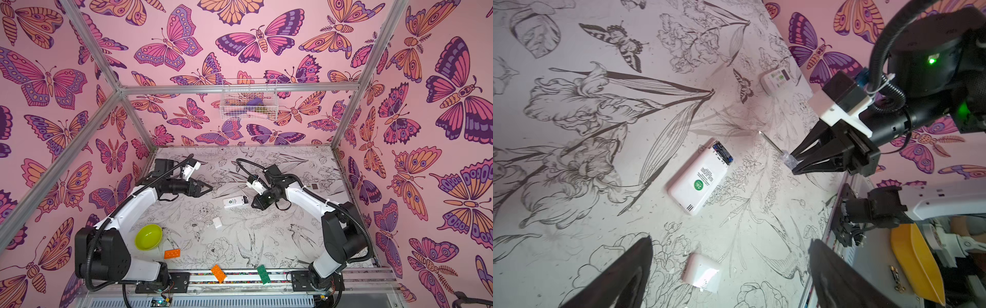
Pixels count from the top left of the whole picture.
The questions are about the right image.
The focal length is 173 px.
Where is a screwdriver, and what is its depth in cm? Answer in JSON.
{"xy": [788, 158], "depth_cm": 26.5}
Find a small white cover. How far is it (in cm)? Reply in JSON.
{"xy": [703, 272], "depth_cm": 24.4}
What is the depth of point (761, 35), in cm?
57.4
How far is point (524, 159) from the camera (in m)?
0.186
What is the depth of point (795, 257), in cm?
36.9
